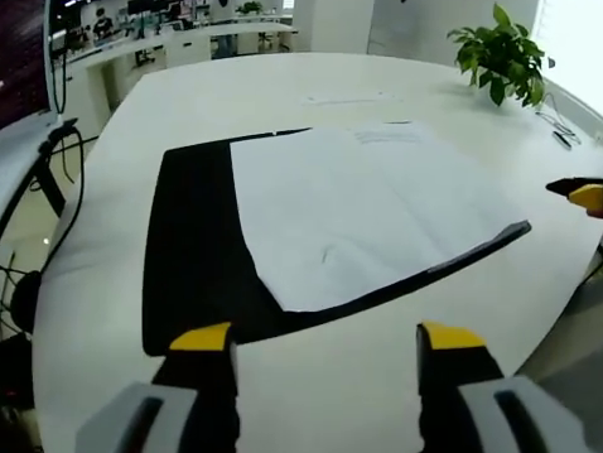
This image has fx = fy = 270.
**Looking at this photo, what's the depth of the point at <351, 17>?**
221.9cm.

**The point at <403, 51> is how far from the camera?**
The camera is 257.7cm from the point at <403, 51>.

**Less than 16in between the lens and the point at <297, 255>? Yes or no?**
yes

